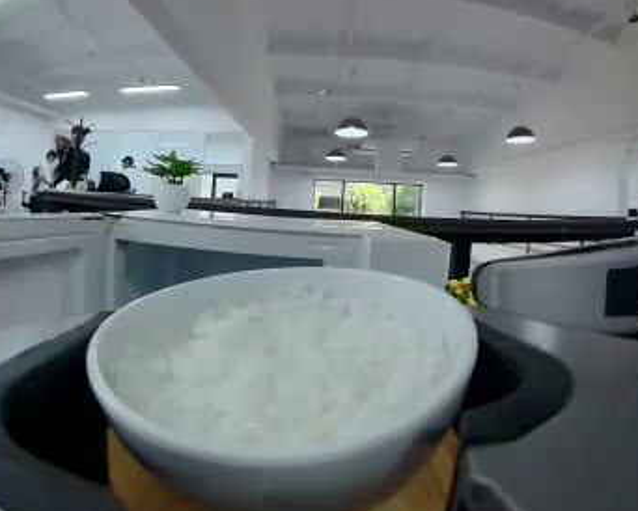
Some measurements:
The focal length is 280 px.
**distance from camera to the white microwave located at 239,252? Report lengths in feet. Return JSON.**
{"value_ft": 1.1}

**Less than 6.1ft from the camera: is that where pixel 379,32 is? Return JSON.**
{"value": false}

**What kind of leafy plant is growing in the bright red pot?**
The pot holding the green leafy plant is white, not red.

**Could you tell me how far apart the white microwave located at 239,252 and pixel 81,137 really are? Report lengths in feet. Return JSON.**
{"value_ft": 10.1}

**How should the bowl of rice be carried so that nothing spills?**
Keep it level and upright

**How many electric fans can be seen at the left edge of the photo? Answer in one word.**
One

